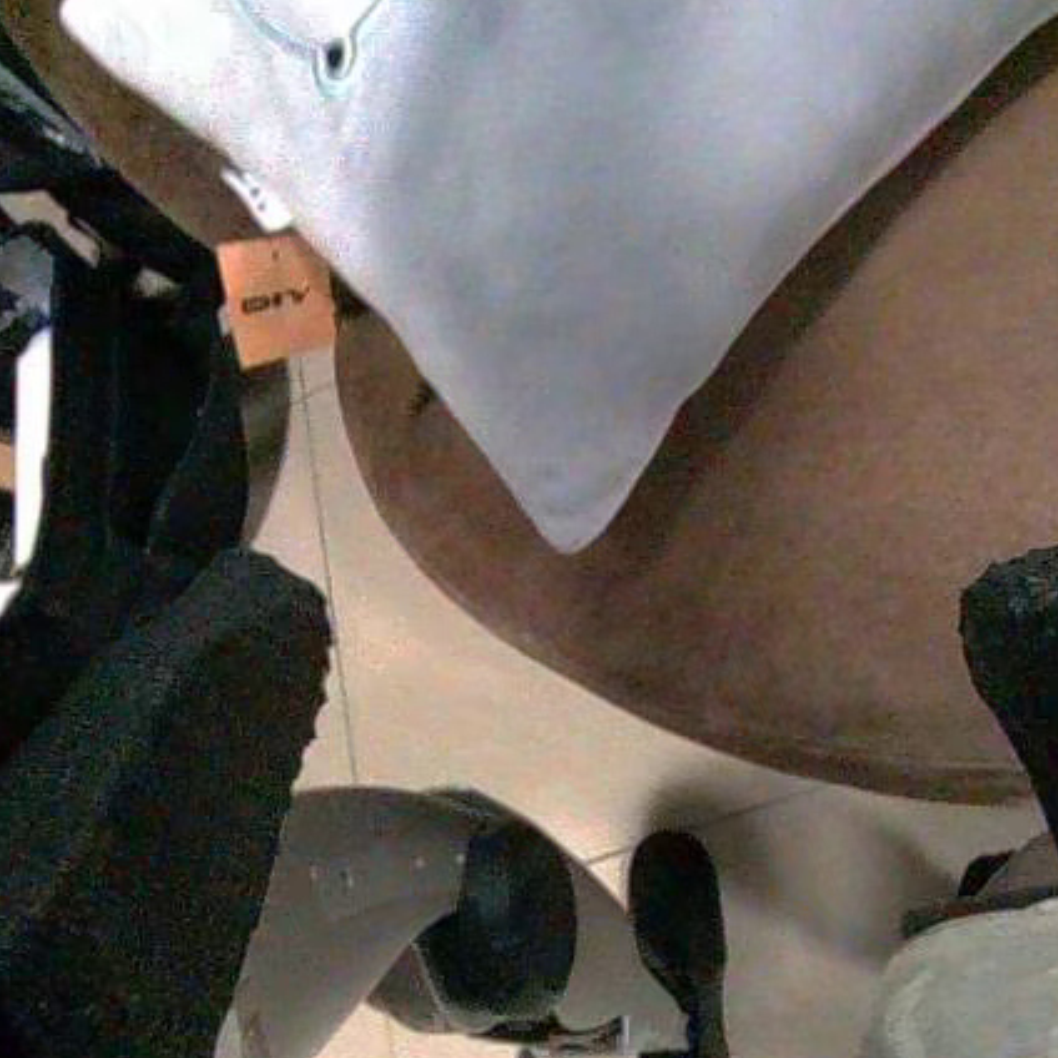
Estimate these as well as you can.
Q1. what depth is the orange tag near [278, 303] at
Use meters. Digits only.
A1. 0.409

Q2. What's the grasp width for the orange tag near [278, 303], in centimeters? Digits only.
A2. 4.4

